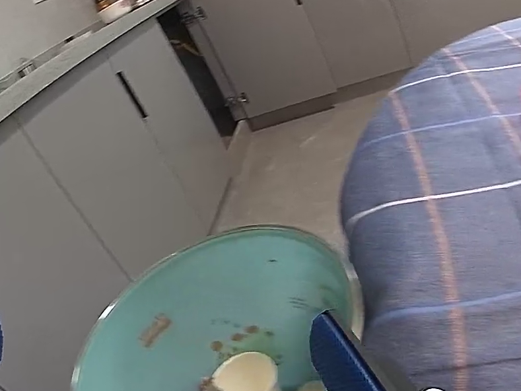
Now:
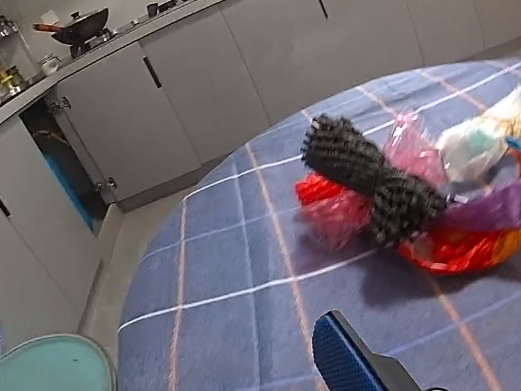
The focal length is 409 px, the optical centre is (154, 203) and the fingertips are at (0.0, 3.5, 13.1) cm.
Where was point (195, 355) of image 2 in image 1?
[467, 250]
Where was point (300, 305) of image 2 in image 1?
out of view
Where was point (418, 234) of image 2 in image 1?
out of view
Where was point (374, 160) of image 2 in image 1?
out of view
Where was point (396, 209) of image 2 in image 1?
out of view
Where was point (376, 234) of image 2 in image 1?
out of view
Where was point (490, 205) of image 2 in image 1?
out of view
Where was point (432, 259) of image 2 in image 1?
out of view
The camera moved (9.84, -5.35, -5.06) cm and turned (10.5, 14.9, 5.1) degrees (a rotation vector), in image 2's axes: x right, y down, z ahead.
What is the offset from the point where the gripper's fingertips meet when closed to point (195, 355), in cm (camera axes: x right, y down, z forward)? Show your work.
In image 1: (467, 250)
Lens distortion: too large to triangulate
Estimated depth ≈ 26.0 cm
Right of the camera ≈ 2.7 cm
Down from the camera ≈ 10.2 cm
From the fingertips = (right, down, depth) - fingertips = (2.7, 10.2, 26.0) - (0.0, 3.5, 13.1) = (2.7, 6.7, 12.9) cm
Between the fingers? no
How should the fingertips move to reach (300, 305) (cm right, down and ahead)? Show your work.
In image 1: out of view, so can't triangulate
Estimated depth ≈ 26.1 cm
Right of the camera ≈ 10.0 cm
Down from the camera ≈ 7.0 cm
From the fingertips = (right, down, depth) - fingertips = (10.0, 7.0, 26.1) - (0.0, 3.5, 13.1) = (10.0, 3.5, 13.0) cm
Between the fingers? no
